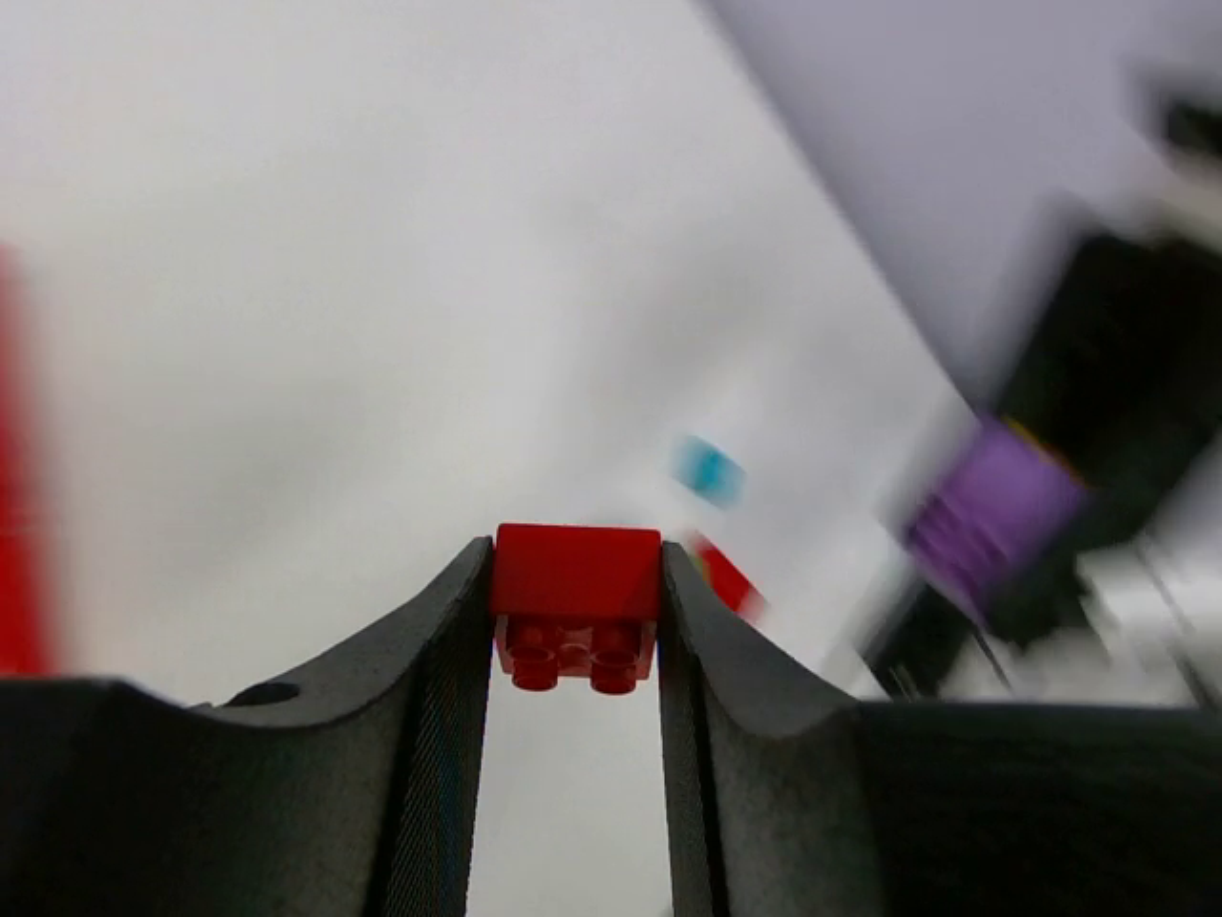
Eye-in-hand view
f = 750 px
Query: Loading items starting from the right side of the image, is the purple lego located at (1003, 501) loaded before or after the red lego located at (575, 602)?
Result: Before.
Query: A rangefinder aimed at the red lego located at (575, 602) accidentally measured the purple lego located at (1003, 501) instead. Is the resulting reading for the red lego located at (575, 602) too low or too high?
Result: Too high.
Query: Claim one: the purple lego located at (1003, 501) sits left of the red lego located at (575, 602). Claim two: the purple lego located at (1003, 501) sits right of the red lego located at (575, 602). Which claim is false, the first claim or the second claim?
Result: The first claim.
